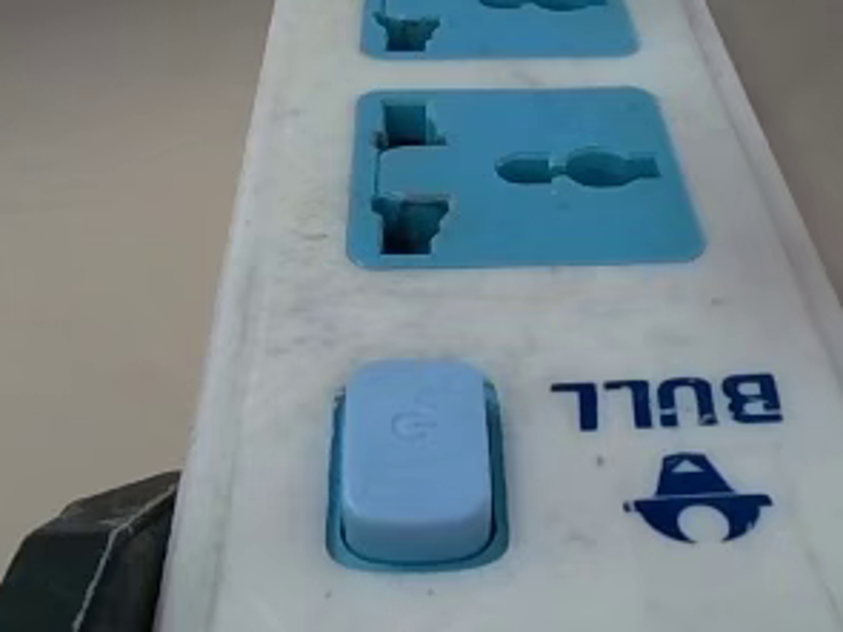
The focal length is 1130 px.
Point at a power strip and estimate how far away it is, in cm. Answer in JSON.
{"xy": [558, 561], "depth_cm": 7.5}
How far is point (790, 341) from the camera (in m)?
0.09
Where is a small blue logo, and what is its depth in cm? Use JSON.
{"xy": [692, 481], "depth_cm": 8.0}
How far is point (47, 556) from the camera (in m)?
0.08
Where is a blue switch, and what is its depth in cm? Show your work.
Location: (412, 467)
Opposite edges: (335, 463), (492, 463)
Apparent size = 492 − 335 = 157 px
Actual size ≈ 1.1 cm
Depth = focal length × actual size ÷ apparent size = 1130 × 1.1 ÷ 157 = 7.9 cm
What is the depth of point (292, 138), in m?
0.12
